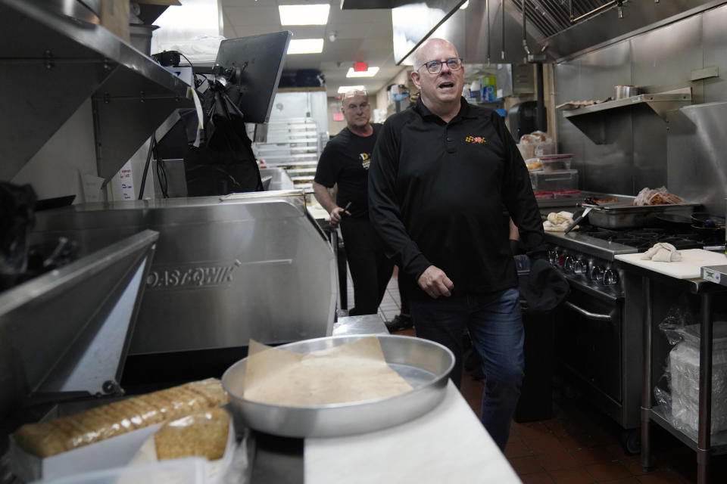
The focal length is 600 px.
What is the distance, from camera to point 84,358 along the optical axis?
3.66 feet

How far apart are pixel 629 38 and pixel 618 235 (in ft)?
5.54

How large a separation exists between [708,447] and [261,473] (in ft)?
6.77

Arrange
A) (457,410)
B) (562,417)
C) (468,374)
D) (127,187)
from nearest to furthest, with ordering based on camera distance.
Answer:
(457,410) → (127,187) → (562,417) → (468,374)

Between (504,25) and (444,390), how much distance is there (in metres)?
4.75

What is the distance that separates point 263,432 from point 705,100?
3368mm

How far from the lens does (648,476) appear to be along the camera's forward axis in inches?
103

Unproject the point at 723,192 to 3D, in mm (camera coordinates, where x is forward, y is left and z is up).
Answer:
(3227, -1924, 265)

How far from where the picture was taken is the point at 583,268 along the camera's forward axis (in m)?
3.12

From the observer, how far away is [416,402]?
1.02 meters

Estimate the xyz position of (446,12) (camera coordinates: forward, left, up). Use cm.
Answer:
(314, -43, 120)

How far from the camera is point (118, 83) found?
153 centimetres

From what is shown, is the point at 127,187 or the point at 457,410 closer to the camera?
the point at 457,410

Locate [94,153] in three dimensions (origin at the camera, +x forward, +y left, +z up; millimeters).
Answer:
(2008, 895, 293)

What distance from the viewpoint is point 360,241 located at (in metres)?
4.15

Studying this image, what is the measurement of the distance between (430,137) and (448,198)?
260 mm

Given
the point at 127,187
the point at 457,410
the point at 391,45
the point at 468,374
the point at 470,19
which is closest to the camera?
the point at 457,410

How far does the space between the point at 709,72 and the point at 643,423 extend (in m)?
1.98

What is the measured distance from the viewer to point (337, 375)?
3.83 feet

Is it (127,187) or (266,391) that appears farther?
(127,187)

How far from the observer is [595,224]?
11.2 ft

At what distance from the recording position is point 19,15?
0.84m

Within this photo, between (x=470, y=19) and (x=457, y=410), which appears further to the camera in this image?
(x=470, y=19)
